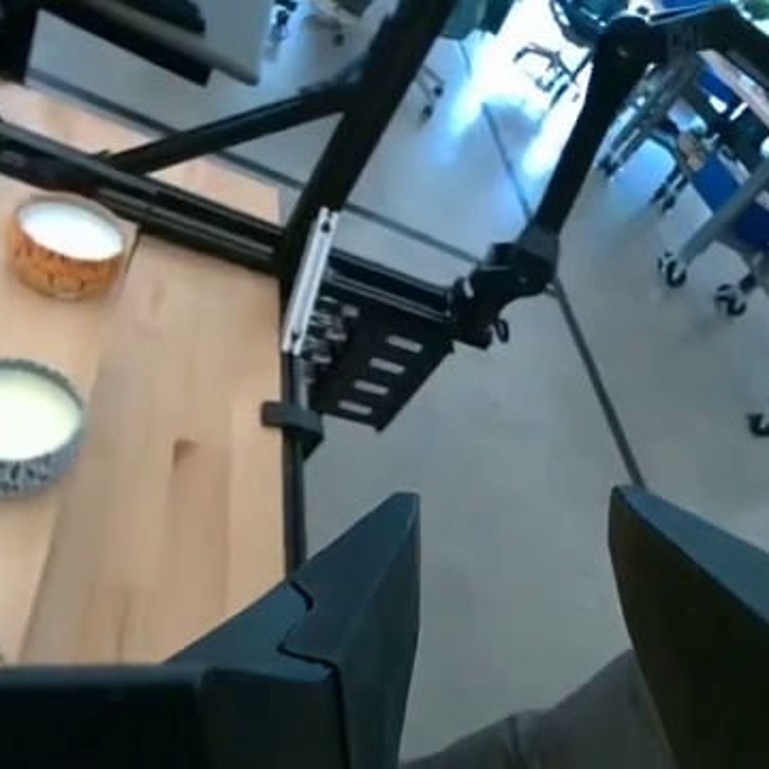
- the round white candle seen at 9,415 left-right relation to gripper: Left
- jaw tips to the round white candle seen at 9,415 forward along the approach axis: 190 mm
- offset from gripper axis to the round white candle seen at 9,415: 208 mm left / 61 mm down
